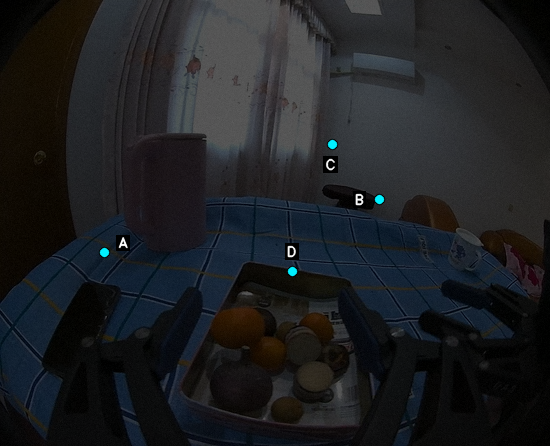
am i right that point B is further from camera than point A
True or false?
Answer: True
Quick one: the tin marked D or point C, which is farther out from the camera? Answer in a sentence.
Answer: Measured from the camera, the farther of point C and the tin marked D is point C.
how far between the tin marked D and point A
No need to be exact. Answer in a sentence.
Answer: The distance from the tin marked D to point A is 32 centimetres.
